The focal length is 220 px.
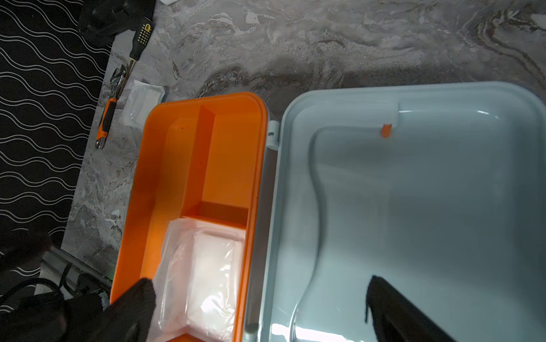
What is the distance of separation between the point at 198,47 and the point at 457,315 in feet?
1.644

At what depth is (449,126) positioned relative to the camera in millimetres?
163

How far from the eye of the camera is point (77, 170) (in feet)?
1.923

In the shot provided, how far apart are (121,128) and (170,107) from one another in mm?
339

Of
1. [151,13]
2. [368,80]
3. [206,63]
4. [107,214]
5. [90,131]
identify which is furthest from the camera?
[90,131]

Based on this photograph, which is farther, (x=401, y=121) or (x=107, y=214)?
(x=107, y=214)

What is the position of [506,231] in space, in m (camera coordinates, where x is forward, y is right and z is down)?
(0.143, 0.145, 0.035)

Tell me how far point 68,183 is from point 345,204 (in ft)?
2.405

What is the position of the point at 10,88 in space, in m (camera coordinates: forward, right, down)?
(0.465, -0.600, -0.174)

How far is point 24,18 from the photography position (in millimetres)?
474

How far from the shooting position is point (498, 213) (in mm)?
145

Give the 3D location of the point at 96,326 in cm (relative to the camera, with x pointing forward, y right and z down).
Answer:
(6.6, -5.5, 4.5)

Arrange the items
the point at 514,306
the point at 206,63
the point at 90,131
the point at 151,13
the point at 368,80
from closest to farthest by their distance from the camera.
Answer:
the point at 514,306 < the point at 368,80 < the point at 206,63 < the point at 151,13 < the point at 90,131

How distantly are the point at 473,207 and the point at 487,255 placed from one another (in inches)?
1.12

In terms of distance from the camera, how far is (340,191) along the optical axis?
0.595 ft

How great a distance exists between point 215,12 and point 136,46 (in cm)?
22.3

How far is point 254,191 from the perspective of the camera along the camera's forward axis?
173mm

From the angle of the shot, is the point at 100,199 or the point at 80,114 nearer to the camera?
the point at 100,199

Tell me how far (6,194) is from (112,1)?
1.600 ft

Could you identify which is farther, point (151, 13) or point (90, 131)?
point (90, 131)

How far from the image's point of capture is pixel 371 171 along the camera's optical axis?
0.178 m

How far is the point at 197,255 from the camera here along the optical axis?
0.212m

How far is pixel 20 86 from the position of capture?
1.573ft
